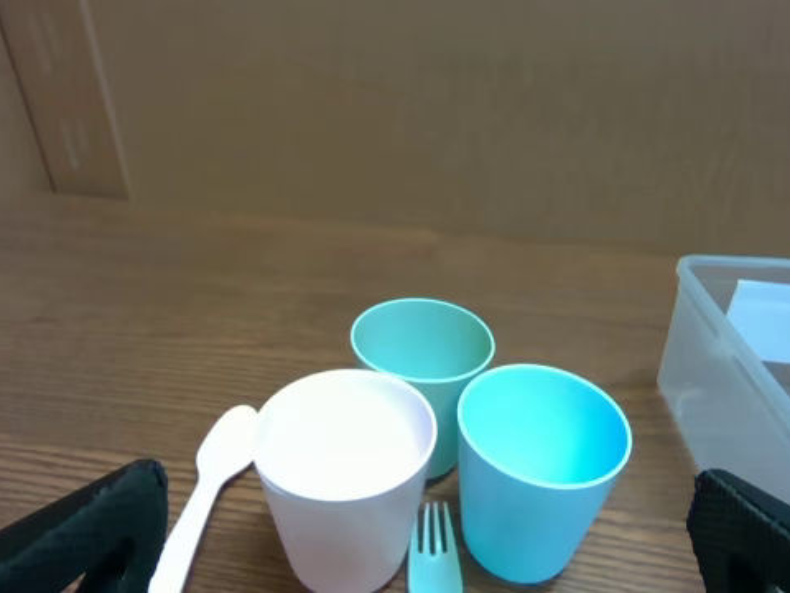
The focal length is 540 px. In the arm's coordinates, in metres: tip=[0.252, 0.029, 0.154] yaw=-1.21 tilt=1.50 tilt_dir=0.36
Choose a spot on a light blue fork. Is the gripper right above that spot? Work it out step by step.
Light blue fork: at (433, 560)
Going straight down, the gripper lands: below the picture
Offset right in the picture ≈ 0.013 m
Offset up in the picture ≈ 0.094 m
Picture right, in the arm's axes = (cos(yaw), sin(yaw)) = (cos(-1.21), sin(-1.21)) = (0.353, -0.936)
Picture up, in the arm's axes = (-sin(yaw), cos(yaw)) = (0.936, 0.353)
Move = offset right * picture right + offset up * picture up = 0.013 * (0.353, -0.936) + 0.094 * (0.936, 0.353) = (0.093, 0.021) m
Target = tip + move = (0.252, 0.029) + (0.093, 0.021) = (0.345, 0.050) m
Distance to move = sqrt(0.093^2 + 0.021^2) = 0.095 m
Lined up (within 0.02 m)? 0.095 >= 0.02, so no
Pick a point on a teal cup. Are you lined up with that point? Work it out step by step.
Teal cup: at (547, 435)
Going straight down, the gripper lands: below the picture
Offset right in the picture ≈ 0.069 m
Offset up in the picture ≈ 0.140 m
Picture right, in the arm's axes = (cos(yaw), sin(yaw)) = (cos(-1.21), sin(-1.21)) = (0.353, -0.936)
Picture up, in the arm's axes = (-sin(yaw), cos(yaw)) = (0.936, 0.353)
Move = offset right * picture right + offset up * picture up = 0.069 * (0.353, -0.936) + 0.140 * (0.936, 0.353) = (0.155, -0.015) m
Target = tip + move = (0.252, 0.029) + (0.155, -0.015) = (0.407, 0.014) m
Distance to move = sqrt(0.155^2 + (-0.015)^2) = 0.156 m
Lined up (within 0.02 m)? 0.156 >= 0.02, so no
